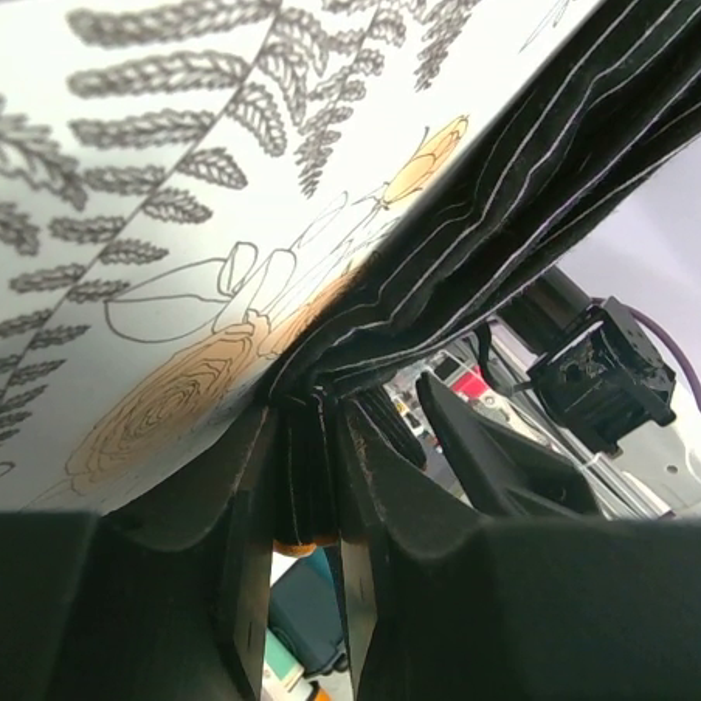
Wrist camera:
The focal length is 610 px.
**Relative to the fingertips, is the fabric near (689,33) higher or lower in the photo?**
higher

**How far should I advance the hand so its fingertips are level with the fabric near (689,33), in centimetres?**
2.5

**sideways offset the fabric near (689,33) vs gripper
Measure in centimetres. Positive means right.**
+6.6

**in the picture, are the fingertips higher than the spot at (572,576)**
yes

